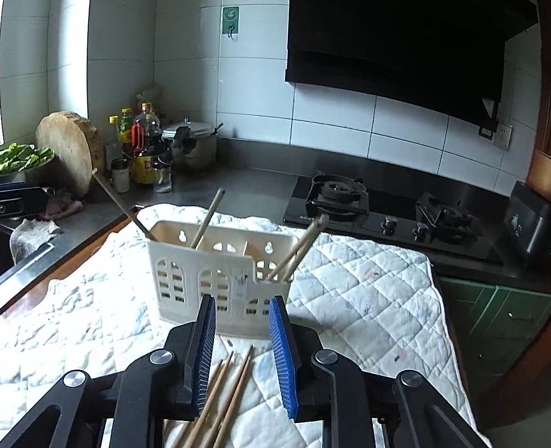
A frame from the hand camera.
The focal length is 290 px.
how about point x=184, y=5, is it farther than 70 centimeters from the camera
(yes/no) Yes.
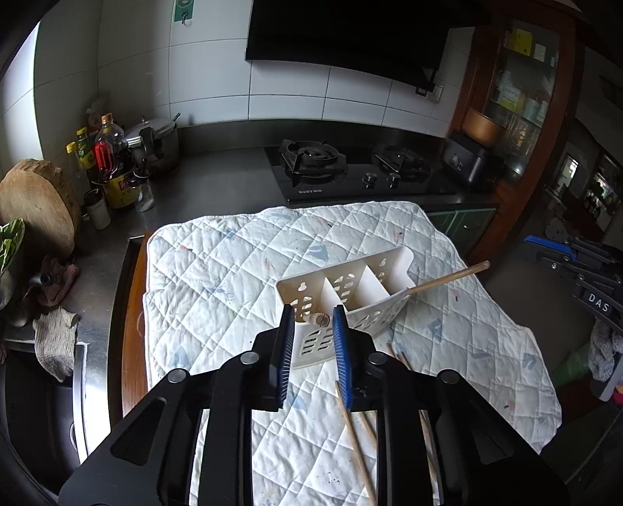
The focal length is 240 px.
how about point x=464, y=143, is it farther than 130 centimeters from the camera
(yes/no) No.
